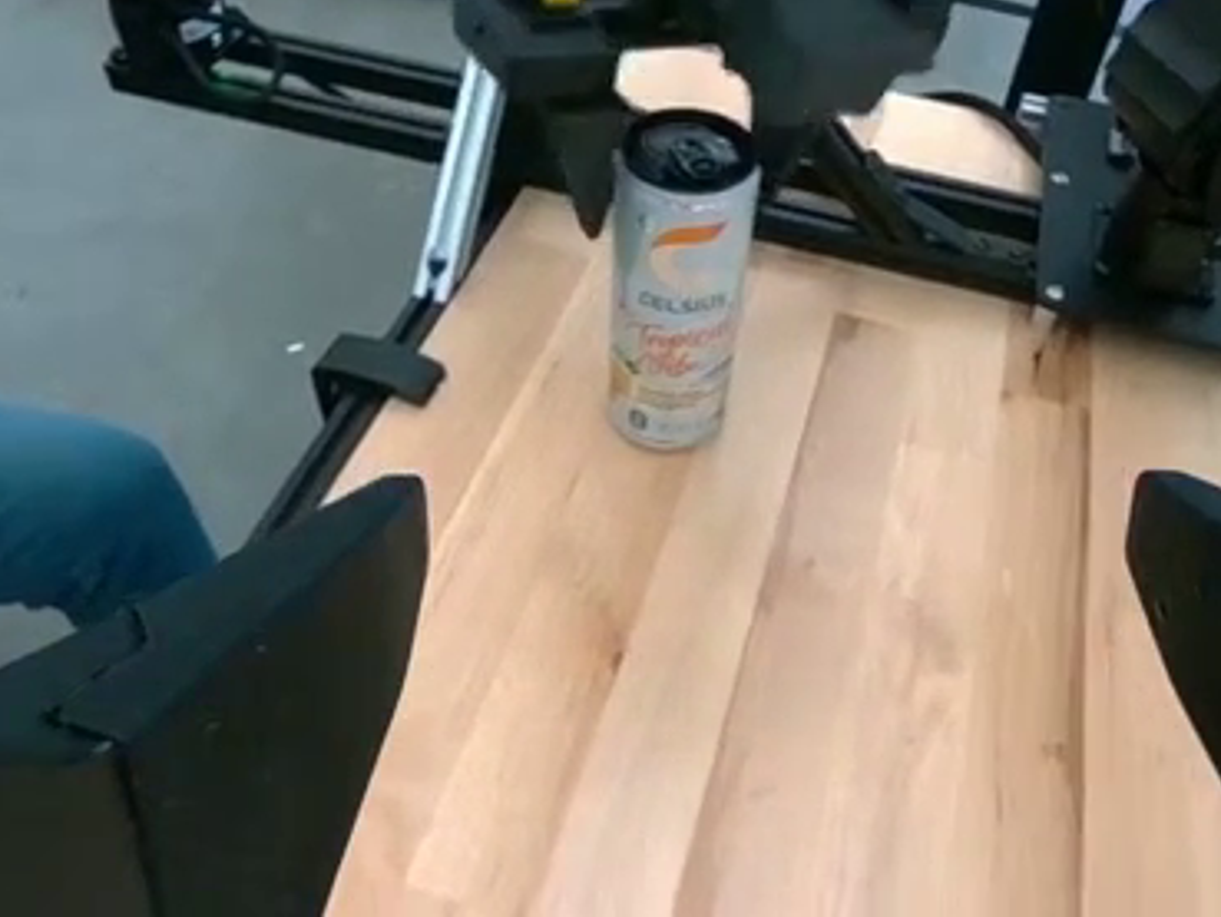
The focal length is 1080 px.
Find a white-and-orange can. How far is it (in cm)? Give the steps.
Location: (673, 289)
Endpoints: (612, 272), (744, 288)
Apparent size = √((744 − 612)² + (288 − 272)²) = 133 px
Actual size ≈ 5.5 cm
Depth = focal length × actual size ÷ apparent size = 1080 × 5.5 ÷ 133 = 44.7 cm
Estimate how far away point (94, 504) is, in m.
0.85
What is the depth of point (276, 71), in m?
0.68
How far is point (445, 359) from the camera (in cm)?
54.0
